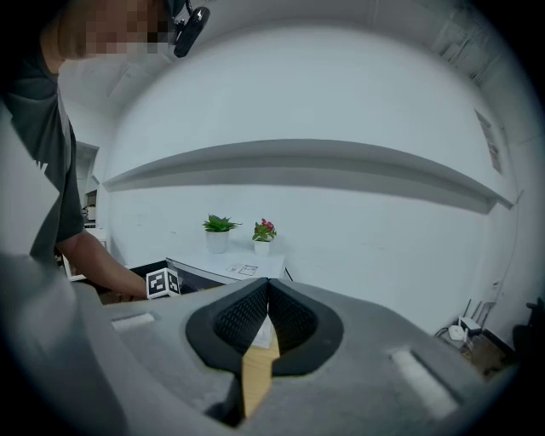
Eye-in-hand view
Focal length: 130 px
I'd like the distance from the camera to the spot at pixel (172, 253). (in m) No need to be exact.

About 0.78 meters

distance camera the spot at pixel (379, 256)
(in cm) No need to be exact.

About 51 centimeters

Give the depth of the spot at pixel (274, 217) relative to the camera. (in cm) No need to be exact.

About 62 centimeters

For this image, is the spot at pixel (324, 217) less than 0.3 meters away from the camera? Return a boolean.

False

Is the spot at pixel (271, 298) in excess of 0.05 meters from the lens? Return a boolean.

True

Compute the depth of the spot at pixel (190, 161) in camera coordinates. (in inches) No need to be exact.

About 27 inches

